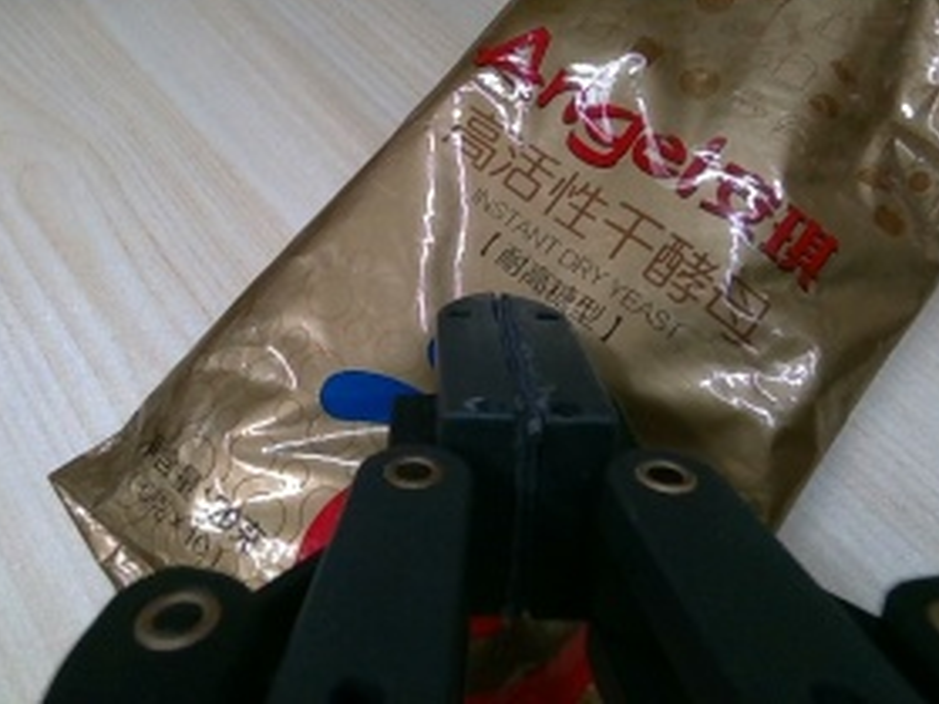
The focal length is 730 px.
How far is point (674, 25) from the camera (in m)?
0.120
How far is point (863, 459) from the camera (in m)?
0.116
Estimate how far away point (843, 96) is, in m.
0.115
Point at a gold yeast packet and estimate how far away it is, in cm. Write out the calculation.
Position in the image: (654, 213)
Edges: (453, 74), (833, 437)
Size in pixels = √((833 − 453)² + (437 − 74)²) = 526 px
Actual size ≈ 8.2 cm
Distance = focal length × actual size / size in pixels = 730 × 8.2 / 526 = 11.4 cm
